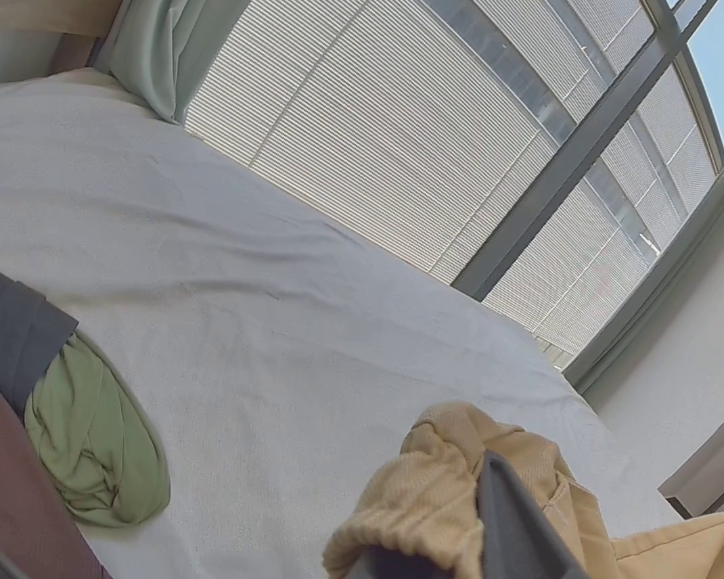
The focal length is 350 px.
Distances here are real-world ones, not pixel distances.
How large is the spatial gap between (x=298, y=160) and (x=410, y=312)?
661mm

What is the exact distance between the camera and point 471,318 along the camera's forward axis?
1.168 meters

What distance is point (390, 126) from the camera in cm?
115.5

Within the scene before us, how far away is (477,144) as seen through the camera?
124.9 cm

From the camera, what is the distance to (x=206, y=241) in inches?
22.88

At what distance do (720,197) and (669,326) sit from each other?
0.835 metres

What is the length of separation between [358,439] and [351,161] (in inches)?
39.11

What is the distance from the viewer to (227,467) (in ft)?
1.008

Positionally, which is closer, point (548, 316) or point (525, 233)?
point (525, 233)

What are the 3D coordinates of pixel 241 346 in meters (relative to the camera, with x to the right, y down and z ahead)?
(-0.154, 0.071, 0.447)

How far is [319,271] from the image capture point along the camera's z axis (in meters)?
0.767

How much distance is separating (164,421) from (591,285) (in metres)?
1.933

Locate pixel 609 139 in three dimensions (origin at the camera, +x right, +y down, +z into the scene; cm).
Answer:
(101.7, -65.0, 115.3)

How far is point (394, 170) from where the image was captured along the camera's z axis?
1.248 metres

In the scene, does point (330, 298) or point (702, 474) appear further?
point (702, 474)

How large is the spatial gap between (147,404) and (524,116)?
4.848 ft

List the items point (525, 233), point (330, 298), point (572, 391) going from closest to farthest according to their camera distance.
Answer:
point (330, 298) → point (572, 391) → point (525, 233)

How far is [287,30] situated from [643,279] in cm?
208.7

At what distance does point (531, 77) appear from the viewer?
1.129 m

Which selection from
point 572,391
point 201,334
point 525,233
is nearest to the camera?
point 201,334

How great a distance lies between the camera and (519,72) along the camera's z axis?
1.110 metres

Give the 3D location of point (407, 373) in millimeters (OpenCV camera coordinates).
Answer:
(80, 153, 634)

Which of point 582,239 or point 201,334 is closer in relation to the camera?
point 201,334
